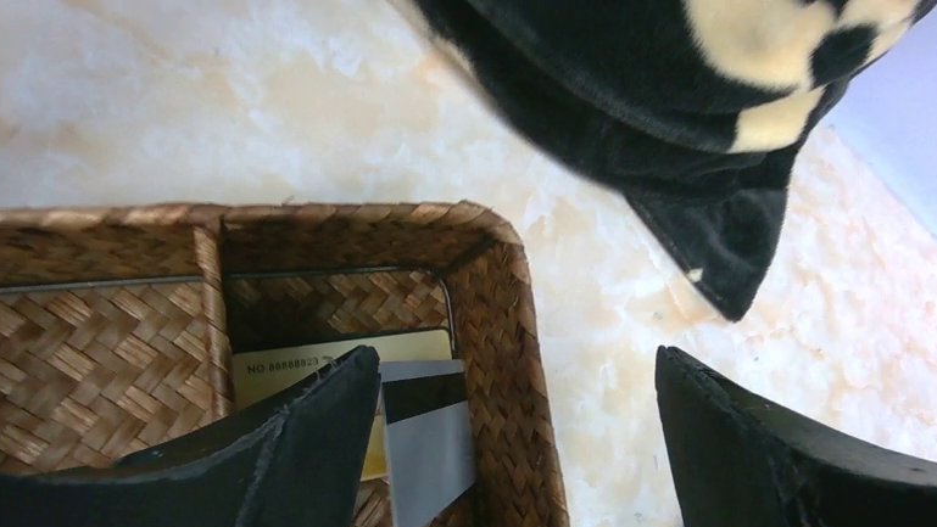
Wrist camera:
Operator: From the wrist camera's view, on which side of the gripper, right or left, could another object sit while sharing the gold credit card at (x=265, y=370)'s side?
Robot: Left
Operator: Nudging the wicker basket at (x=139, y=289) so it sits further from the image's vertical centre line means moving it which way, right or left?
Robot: Left
